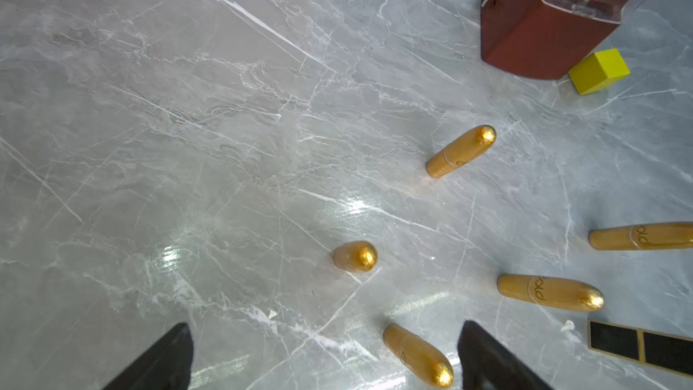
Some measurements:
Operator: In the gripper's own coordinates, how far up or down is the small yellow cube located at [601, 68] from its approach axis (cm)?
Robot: 5.7 cm up
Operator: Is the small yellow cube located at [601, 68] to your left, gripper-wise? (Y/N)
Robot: N
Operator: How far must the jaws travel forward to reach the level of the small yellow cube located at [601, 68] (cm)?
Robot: about 22.7 cm
